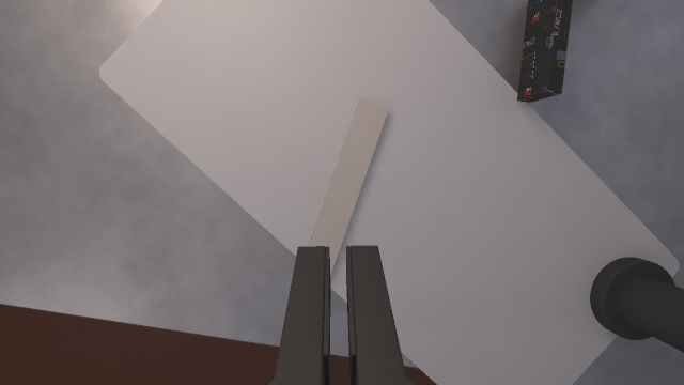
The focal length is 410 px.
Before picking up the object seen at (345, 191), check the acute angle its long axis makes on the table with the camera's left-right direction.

71 deg.

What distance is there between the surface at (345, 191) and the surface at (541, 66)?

9.0 in.

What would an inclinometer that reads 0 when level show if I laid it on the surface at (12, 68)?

0 deg.

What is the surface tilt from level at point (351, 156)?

0 deg.

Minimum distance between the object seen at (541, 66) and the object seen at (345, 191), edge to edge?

5.6 in.

